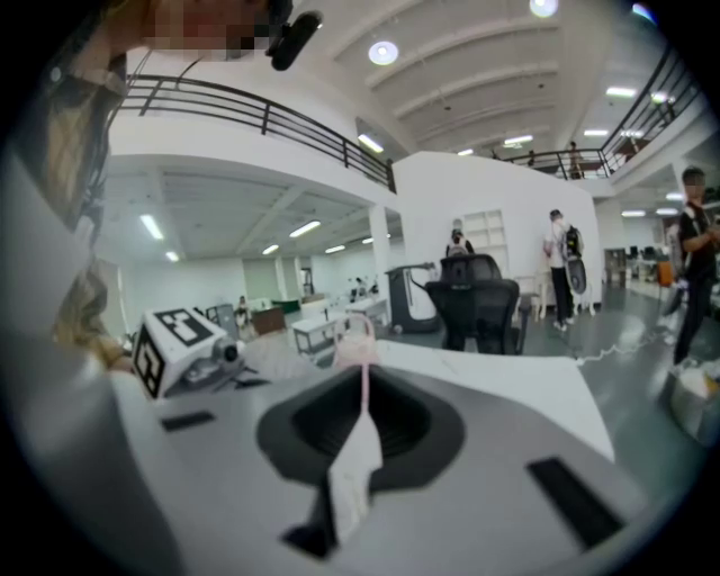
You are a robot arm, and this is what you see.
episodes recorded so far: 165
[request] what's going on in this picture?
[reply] a fisheye view of a big white room with desks, a black office chair, a few people standing around and a railed upper level.
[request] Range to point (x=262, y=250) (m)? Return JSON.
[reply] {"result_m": 4.98}
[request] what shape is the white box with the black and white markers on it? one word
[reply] cube
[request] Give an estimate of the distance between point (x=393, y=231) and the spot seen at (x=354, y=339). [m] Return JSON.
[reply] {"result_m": 4.90}
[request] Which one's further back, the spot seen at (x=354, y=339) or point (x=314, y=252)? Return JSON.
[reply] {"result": "point (x=314, y=252)"}
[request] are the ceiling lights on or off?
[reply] they're on
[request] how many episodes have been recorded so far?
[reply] 165 episodes
